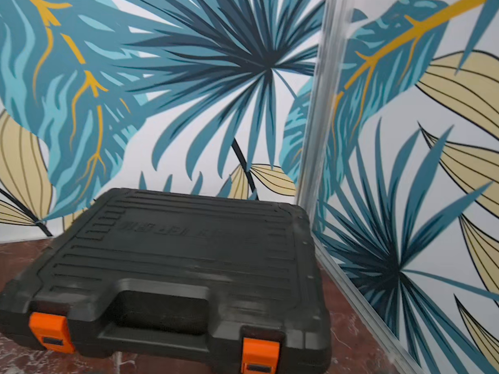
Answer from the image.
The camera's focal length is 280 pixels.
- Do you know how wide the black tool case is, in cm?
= 35.1
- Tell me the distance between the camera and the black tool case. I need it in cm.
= 35.4
